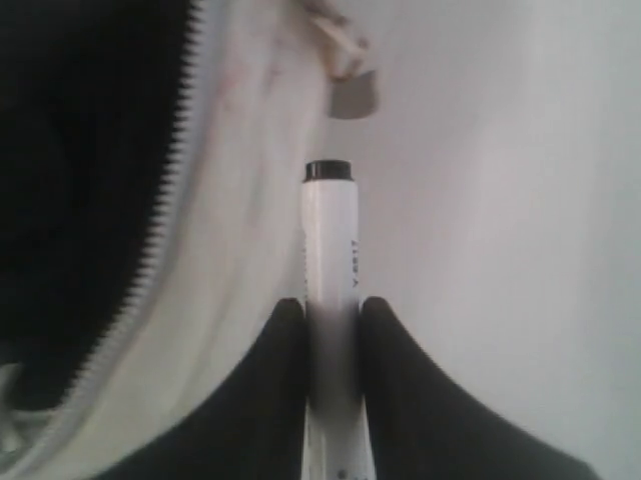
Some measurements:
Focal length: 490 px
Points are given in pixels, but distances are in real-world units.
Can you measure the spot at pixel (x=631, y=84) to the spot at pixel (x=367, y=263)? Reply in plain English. Roughly 0.154 meters.
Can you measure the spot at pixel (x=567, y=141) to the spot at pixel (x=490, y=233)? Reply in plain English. Roughly 0.058 meters.
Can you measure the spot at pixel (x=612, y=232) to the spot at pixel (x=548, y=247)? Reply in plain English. Roughly 0.028 meters.
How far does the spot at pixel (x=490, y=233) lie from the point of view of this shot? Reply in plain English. Estimated at 0.247 meters.
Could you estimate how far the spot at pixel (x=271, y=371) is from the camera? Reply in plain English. 0.085 meters.
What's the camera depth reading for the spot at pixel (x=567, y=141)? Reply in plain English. Close to 0.243 meters.
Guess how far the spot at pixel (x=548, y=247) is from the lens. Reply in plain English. It's roughly 0.238 meters from the lens.
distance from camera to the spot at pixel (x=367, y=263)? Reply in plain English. I'd say 0.265 meters.
